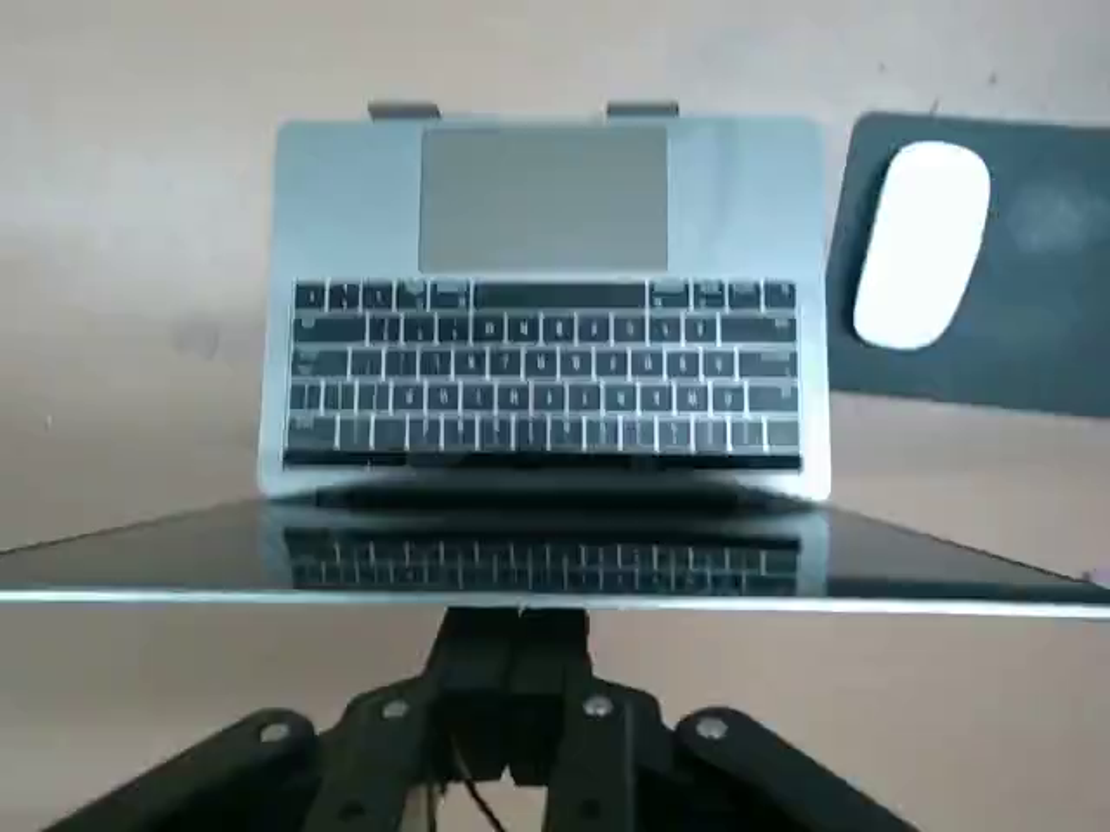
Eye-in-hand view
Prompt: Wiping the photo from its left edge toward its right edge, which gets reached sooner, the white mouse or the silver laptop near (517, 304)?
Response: the silver laptop

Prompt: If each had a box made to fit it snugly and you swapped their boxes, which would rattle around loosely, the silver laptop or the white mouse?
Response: the white mouse

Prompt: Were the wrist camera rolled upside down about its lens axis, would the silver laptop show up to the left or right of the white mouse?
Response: right

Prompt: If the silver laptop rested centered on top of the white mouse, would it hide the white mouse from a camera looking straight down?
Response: yes

